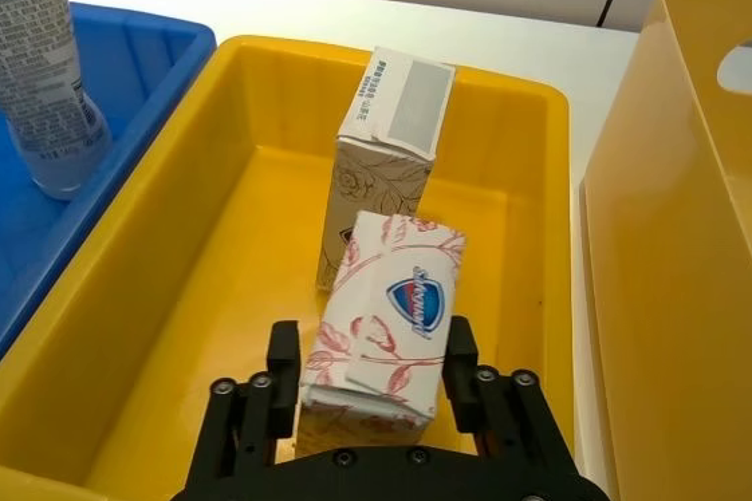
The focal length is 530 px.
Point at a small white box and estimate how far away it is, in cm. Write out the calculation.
Position in the image: (389, 133)
Edges: (334, 164), (424, 186)
Apparent span = sqrt((424 - 334)^2 + (186 - 164)^2) = 93 px
True span ≈ 3.4 cm
Depth = focal length * true span / apparent span = 530 * 3.4 / 93 = 19.4 cm
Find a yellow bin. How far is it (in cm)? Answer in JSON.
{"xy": [73, 446], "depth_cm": 19.3}
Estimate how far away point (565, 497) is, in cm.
10.8
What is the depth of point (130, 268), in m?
0.210
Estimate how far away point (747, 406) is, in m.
0.136
